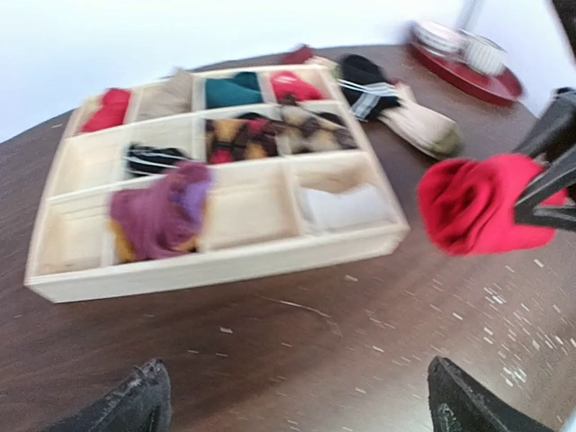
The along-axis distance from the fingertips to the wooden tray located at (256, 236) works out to 19 cm.
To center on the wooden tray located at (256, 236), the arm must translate left.
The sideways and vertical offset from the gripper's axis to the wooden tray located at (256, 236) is 4 cm to the left and 4 cm down.
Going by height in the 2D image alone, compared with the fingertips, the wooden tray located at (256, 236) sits higher.
